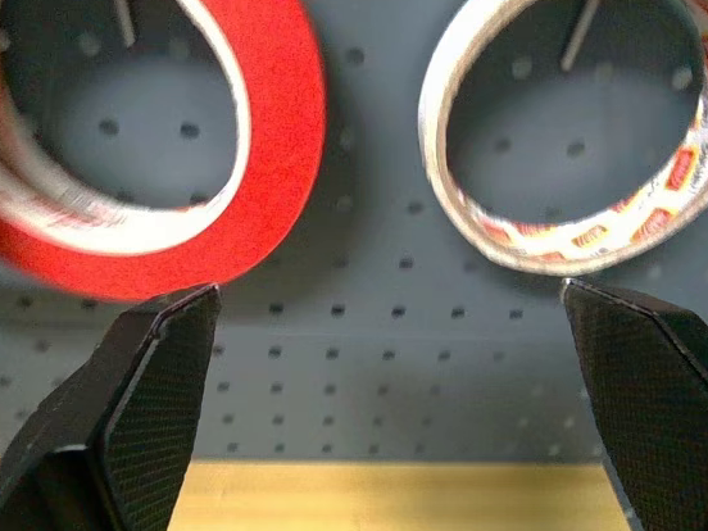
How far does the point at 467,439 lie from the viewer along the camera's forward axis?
26.0 cm

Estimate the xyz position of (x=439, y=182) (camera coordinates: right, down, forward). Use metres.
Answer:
(0.025, -0.025, 0.151)

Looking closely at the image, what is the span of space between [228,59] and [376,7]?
44 millimetres

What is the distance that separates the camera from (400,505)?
24.2cm

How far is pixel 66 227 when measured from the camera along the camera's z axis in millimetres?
156

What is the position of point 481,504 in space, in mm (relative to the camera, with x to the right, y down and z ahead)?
(62, 115, 245)

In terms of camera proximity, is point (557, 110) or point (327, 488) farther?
point (327, 488)

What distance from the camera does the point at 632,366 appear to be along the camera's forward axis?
0.080m

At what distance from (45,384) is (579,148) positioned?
0.787ft

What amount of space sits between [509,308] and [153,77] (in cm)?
16.2

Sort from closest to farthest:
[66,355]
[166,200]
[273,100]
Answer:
[273,100], [166,200], [66,355]

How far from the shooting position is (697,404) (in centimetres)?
6.6

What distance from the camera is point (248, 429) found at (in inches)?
9.69

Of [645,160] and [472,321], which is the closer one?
[645,160]

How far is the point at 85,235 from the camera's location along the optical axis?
6.19 inches

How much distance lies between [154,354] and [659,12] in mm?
163

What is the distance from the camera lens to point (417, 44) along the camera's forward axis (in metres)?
0.145

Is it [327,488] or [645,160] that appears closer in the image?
[645,160]

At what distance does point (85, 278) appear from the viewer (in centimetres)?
16.2

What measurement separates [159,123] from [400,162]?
0.258ft

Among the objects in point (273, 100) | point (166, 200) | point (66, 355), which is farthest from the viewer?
point (66, 355)

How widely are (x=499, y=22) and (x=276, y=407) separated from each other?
18.5cm

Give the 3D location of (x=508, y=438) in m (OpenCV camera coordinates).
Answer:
(0.079, 0.088, 0.261)
